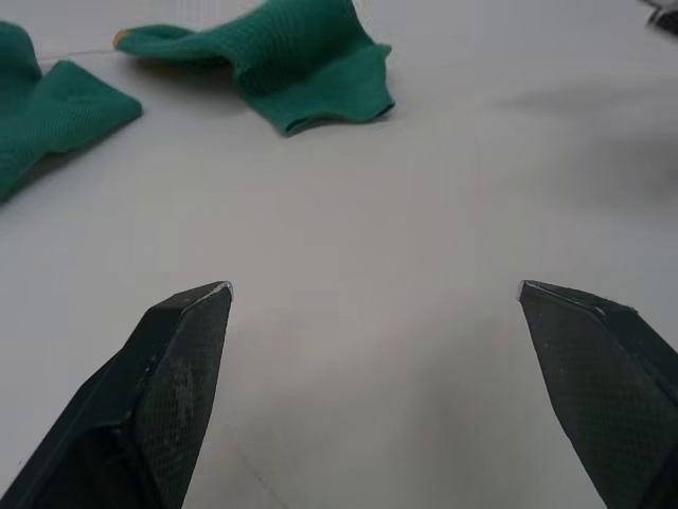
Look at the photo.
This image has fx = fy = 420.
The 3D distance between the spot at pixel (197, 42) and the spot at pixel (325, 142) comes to 0.085 m.
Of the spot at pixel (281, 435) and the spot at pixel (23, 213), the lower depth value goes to the spot at pixel (281, 435).
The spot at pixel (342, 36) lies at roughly 0.246 m from the camera.
